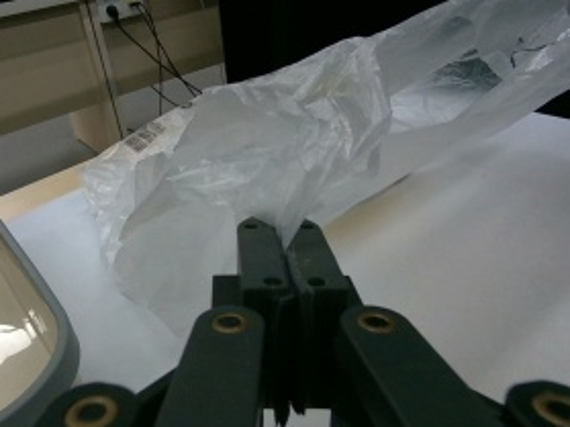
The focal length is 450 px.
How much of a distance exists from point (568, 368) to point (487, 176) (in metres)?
0.20

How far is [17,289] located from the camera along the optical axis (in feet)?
0.95

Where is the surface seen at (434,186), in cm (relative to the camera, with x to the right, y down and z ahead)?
(12.9, -2.3, 40.3)

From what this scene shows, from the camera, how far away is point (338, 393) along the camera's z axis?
0.252 ft

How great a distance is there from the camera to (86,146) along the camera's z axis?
7.078 ft

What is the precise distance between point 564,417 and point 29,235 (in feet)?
1.33

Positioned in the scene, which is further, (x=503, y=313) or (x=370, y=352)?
(x=503, y=313)

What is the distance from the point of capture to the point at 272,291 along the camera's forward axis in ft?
0.27

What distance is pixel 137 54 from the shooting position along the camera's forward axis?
1650 mm

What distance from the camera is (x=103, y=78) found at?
5.312ft

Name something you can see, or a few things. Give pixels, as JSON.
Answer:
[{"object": "tub", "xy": [45, 334]}]

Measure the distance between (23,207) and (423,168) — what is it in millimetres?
390

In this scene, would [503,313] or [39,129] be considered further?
[39,129]

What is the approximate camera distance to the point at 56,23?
143.4 centimetres

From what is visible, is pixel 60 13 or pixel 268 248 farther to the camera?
pixel 60 13

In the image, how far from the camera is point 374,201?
38.9 centimetres

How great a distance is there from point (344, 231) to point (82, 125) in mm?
2037

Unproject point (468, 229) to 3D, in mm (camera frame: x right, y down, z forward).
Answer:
(139, 13, 353)
